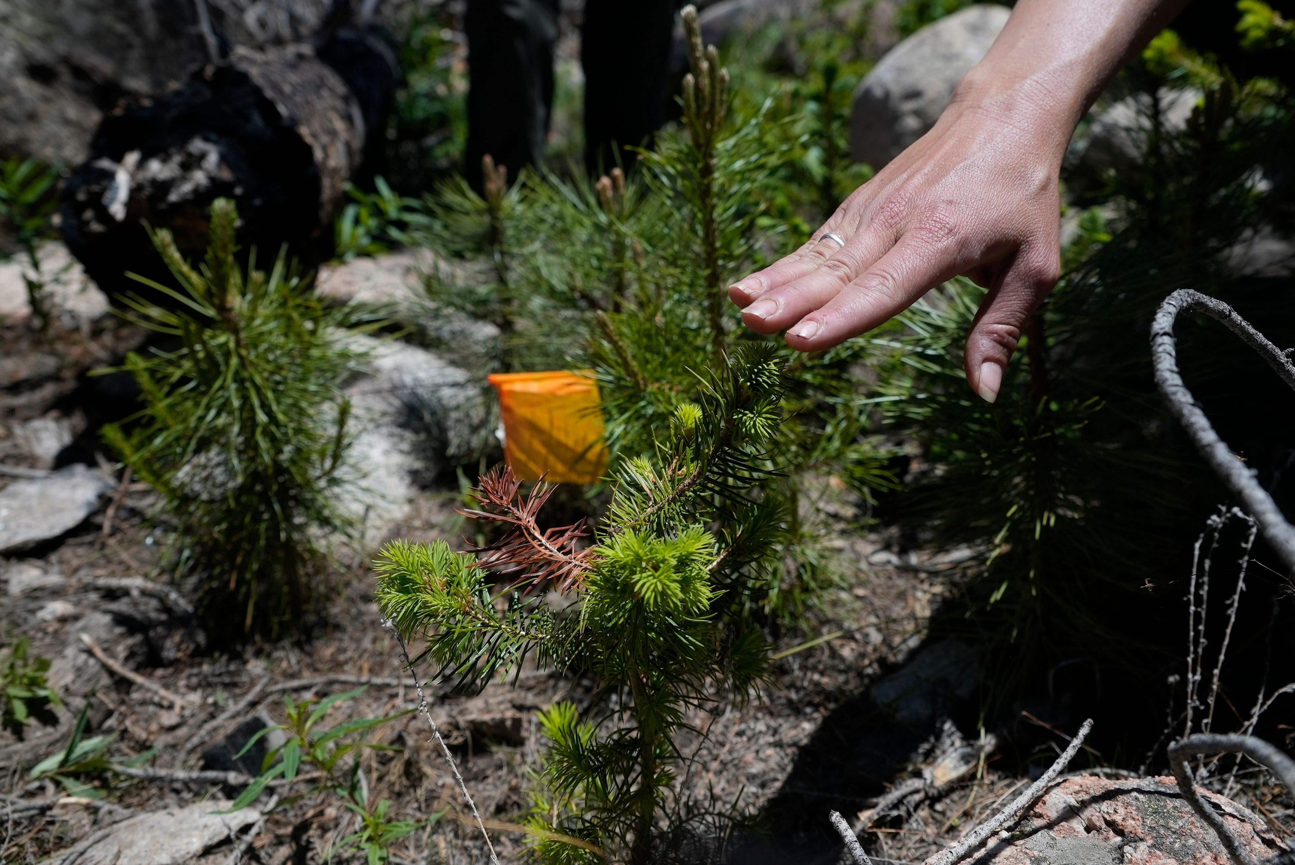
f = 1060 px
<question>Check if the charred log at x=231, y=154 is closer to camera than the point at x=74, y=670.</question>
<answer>No.</answer>
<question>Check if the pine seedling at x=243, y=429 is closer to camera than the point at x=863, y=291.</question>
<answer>No.</answer>
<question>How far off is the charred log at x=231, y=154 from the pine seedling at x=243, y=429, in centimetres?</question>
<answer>Around 37.8 centimetres.</answer>
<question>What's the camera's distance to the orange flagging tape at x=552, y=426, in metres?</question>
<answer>Around 0.729 metres.</answer>
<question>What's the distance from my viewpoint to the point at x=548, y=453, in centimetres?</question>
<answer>Around 73.6 centimetres.</answer>
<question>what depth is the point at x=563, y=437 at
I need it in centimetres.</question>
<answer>Around 73.2 centimetres.</answer>
